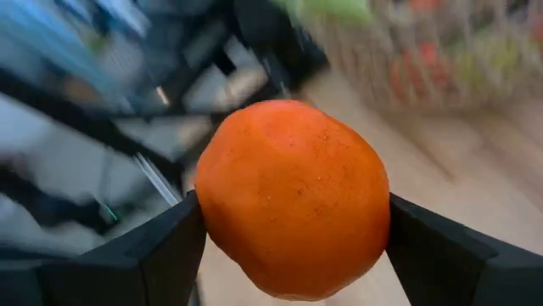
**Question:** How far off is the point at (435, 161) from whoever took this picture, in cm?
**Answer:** 34.8 centimetres

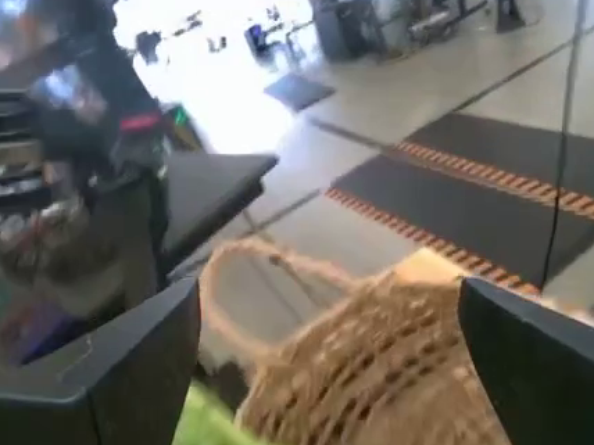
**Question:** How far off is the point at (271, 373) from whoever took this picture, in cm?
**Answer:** 36.8 centimetres

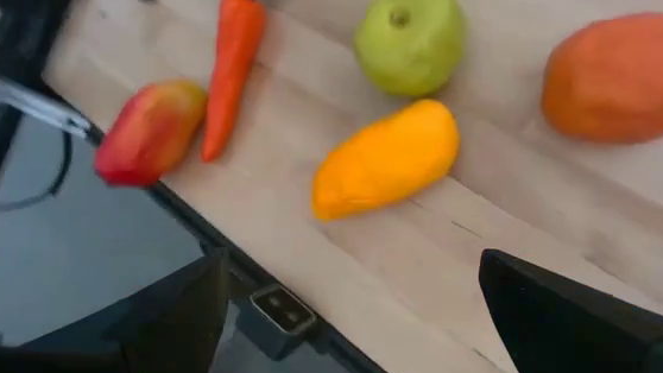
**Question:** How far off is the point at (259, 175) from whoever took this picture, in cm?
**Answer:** 34.2 centimetres

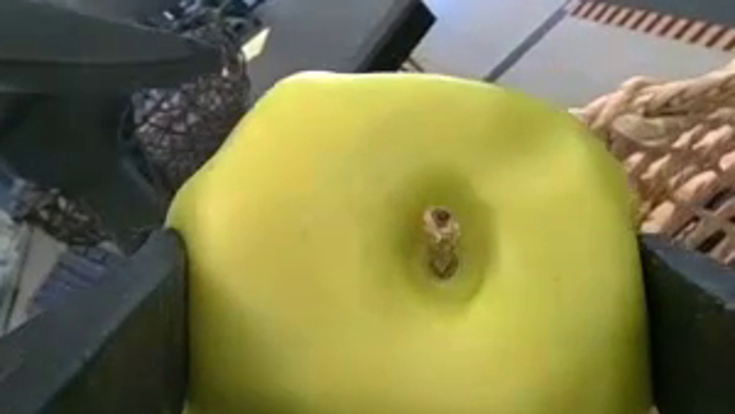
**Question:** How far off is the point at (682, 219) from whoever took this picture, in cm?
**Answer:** 43.3 centimetres

